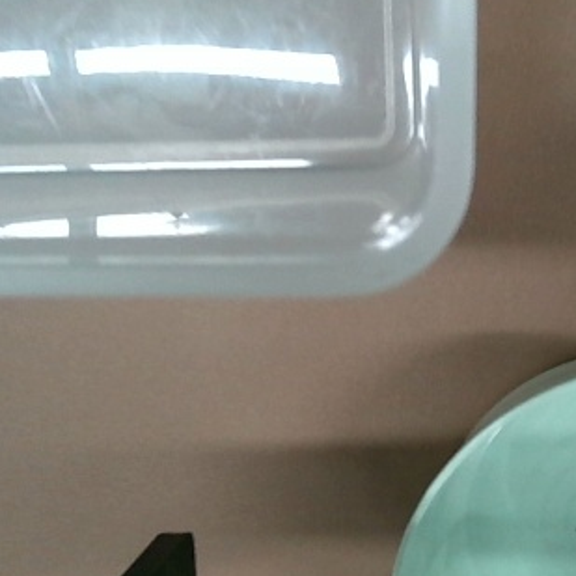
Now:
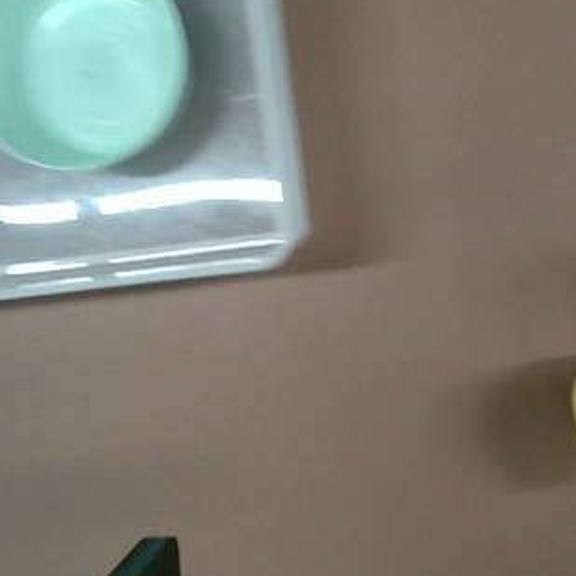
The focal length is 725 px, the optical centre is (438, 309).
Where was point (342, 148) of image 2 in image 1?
out of view
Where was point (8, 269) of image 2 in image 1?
out of view
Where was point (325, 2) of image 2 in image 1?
out of view
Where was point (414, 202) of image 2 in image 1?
out of view
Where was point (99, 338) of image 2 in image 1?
out of view
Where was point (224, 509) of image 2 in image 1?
out of view
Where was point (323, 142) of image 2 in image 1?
out of view
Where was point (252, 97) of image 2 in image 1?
out of view
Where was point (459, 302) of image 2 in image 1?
out of view
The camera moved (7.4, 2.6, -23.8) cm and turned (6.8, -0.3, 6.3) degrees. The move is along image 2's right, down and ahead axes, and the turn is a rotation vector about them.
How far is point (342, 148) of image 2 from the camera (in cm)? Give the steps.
Match in image 1: out of view, so can't triangulate
Depth by eye ≈ 41.2 cm
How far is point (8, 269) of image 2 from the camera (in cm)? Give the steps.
Match in image 1: out of view, so can't triangulate
Depth by eye ≈ 42.0 cm
